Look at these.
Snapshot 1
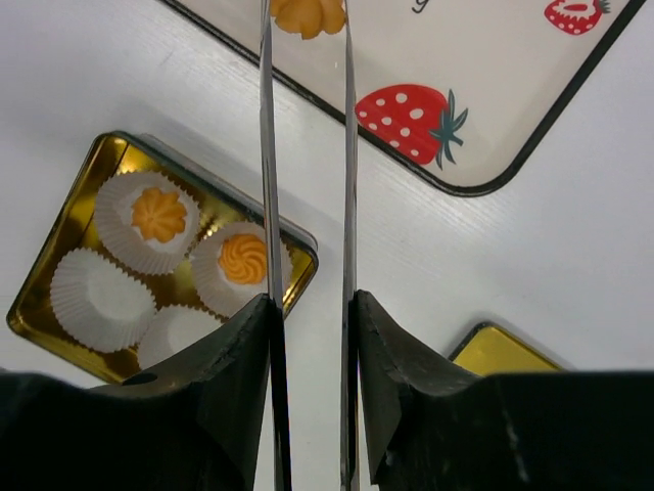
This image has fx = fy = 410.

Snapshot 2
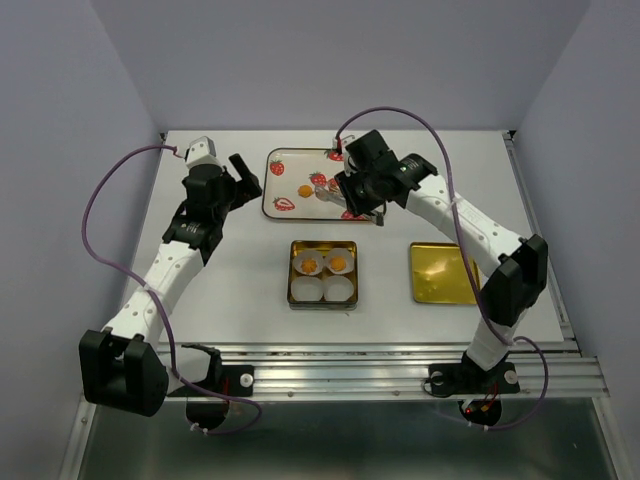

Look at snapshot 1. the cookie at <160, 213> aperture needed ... 4.1 centimetres.
